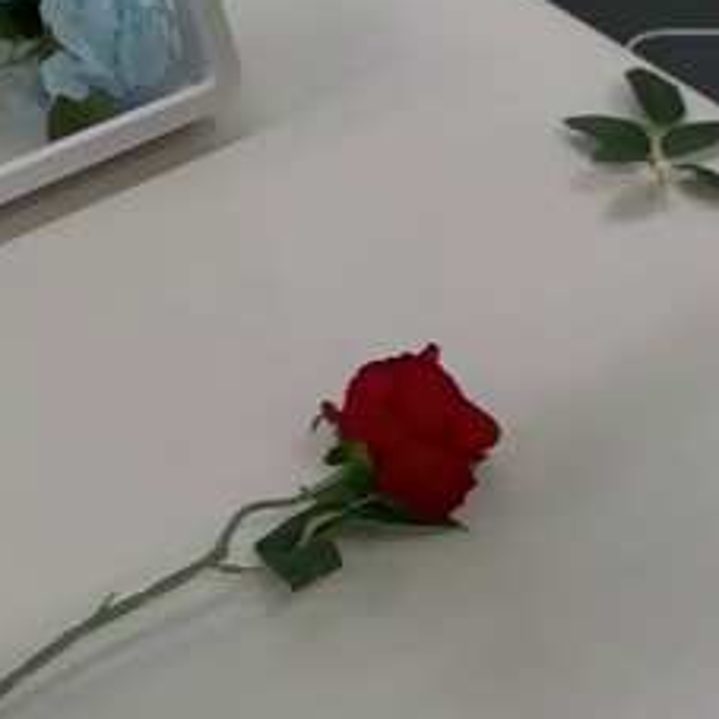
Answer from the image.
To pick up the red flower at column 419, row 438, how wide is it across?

Best guess: 7.7 cm.

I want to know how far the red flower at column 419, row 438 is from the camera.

Maybe 58.0 cm.

